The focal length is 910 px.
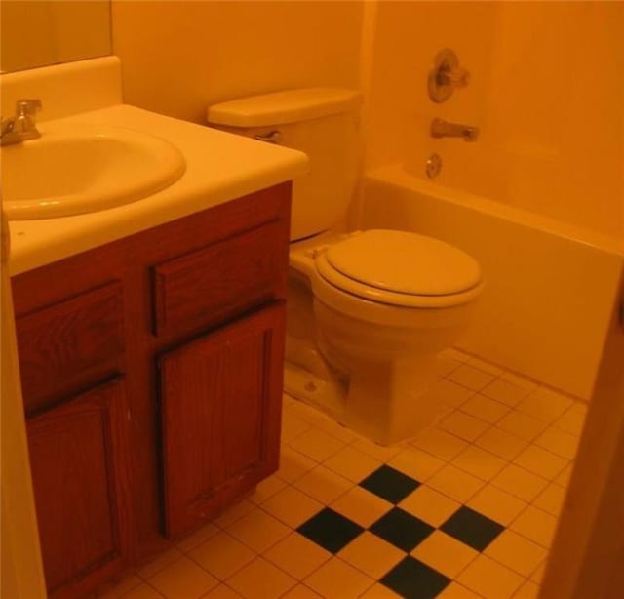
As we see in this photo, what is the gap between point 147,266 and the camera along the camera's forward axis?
1.40 meters

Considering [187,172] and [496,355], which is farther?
[496,355]

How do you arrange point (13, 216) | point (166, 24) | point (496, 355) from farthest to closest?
point (496, 355) → point (166, 24) → point (13, 216)

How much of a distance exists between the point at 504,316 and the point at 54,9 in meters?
1.36

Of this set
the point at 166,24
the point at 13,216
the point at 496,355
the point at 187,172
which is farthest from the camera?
the point at 496,355

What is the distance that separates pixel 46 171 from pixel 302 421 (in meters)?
0.93

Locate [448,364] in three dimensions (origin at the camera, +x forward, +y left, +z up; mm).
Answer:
(2469, -370, -176)

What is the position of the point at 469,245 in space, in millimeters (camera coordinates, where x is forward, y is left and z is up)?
(2406, -418, 144)

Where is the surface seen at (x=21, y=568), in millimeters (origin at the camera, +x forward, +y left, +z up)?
(815, 261, -241)

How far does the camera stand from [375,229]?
7.93 ft

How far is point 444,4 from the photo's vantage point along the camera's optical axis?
2.51m

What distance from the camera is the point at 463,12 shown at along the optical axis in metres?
2.58

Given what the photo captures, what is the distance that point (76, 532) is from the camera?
1.45 metres

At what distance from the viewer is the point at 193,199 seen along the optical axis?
1411 millimetres

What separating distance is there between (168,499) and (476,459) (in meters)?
0.81

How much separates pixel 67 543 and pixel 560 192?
1.90 metres

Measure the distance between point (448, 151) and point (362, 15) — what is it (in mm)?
564

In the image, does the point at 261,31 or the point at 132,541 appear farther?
the point at 261,31

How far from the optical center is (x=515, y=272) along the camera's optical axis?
233 centimetres

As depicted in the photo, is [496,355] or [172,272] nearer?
[172,272]

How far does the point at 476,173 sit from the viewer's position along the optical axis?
2826 millimetres

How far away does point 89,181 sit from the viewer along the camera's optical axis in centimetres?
161

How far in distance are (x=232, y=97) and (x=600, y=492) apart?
4.87 feet
